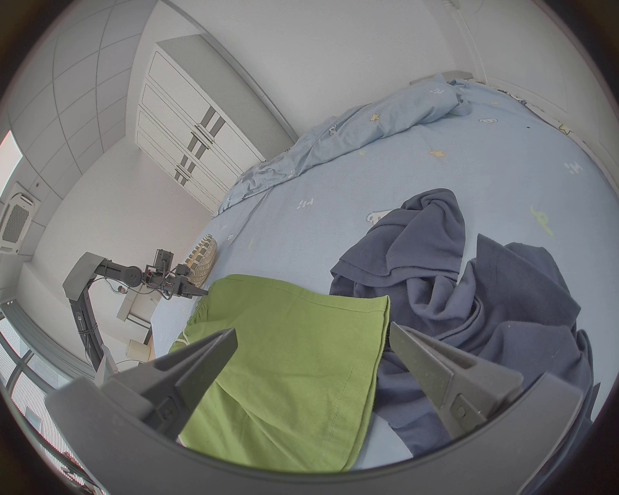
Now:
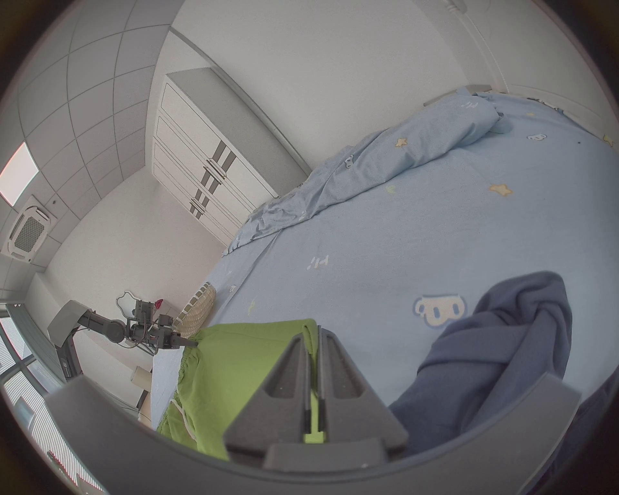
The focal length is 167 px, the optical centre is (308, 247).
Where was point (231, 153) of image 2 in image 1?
[220, 118]
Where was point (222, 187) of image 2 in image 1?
[209, 152]
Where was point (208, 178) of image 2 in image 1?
[195, 143]
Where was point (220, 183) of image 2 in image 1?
[207, 148]
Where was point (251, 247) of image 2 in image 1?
[244, 204]
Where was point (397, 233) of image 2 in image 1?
[362, 181]
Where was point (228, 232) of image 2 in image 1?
[214, 197]
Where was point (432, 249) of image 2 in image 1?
[381, 188]
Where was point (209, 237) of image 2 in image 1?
[194, 204]
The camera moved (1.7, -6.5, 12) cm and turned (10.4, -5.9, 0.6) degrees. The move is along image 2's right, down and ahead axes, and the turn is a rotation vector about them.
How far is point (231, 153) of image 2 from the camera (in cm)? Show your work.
Same point in image 1: (220, 118)
Lens distortion: too large to triangulate
Depth by eye ≈ 112.8 cm
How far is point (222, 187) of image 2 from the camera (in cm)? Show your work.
Same point in image 1: (209, 152)
Lens distortion: too large to triangulate
Depth by eye ≈ 144.5 cm
